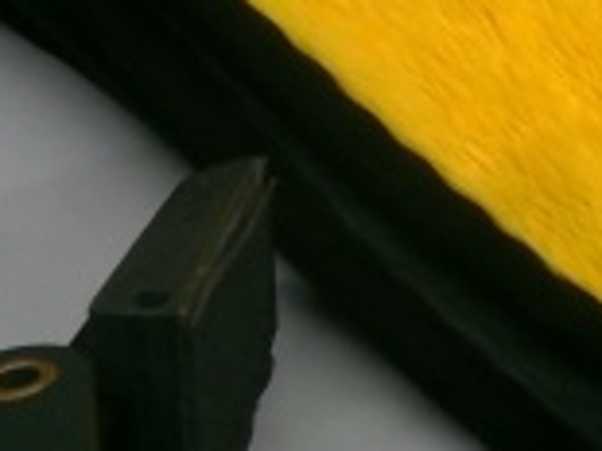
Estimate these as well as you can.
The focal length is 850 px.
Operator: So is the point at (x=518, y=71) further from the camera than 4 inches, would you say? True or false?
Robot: True
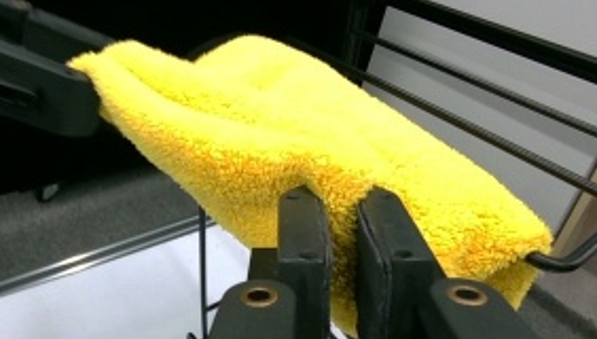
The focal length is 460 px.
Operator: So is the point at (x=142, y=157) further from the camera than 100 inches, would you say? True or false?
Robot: False
